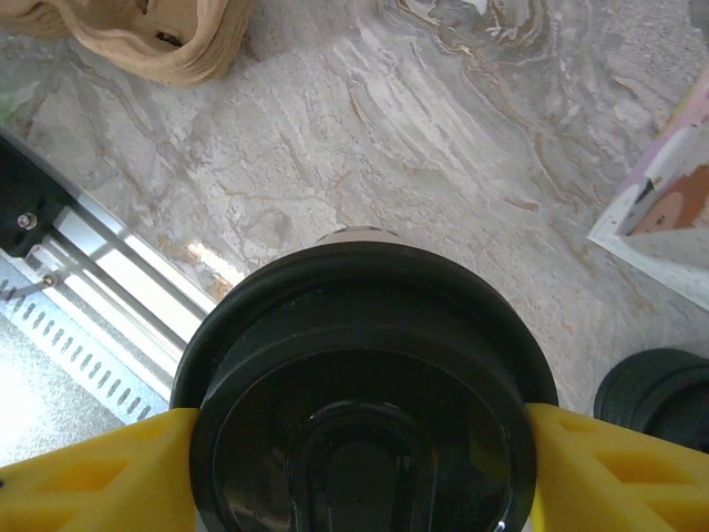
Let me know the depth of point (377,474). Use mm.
83 millimeters
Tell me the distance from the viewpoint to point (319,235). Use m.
0.322 meters
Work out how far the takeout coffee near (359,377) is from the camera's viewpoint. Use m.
0.080 meters
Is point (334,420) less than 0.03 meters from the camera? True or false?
False
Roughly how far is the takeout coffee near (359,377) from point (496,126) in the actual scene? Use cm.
26.9 centimeters
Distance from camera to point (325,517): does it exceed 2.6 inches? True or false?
True
